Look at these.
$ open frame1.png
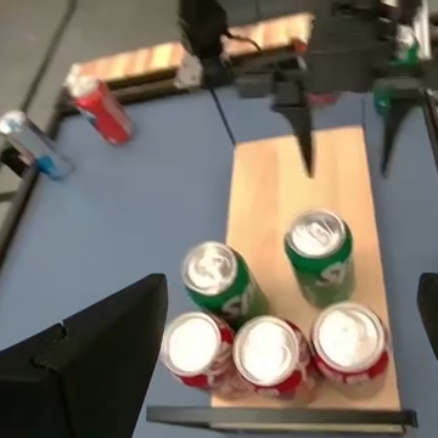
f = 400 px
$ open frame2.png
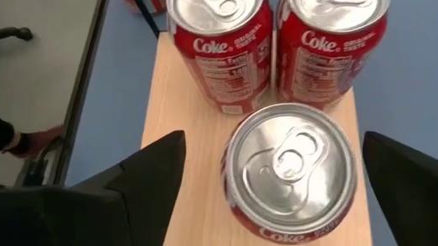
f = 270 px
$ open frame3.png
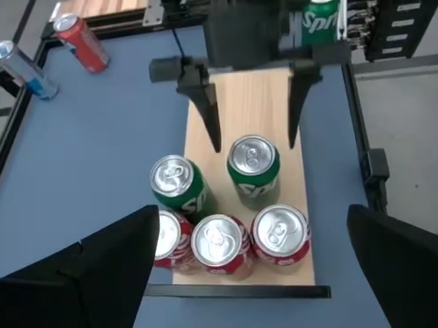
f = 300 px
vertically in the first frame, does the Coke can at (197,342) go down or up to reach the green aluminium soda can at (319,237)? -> Up.
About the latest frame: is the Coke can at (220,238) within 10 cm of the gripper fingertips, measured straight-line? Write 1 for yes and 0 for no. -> 0
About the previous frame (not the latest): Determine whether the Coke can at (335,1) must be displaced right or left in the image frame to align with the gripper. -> Left.
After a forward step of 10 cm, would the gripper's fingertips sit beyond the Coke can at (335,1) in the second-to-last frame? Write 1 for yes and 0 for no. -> 1
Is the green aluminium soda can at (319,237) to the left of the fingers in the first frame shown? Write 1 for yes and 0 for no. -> 0
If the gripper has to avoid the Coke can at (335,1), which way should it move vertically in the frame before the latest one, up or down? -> Down.
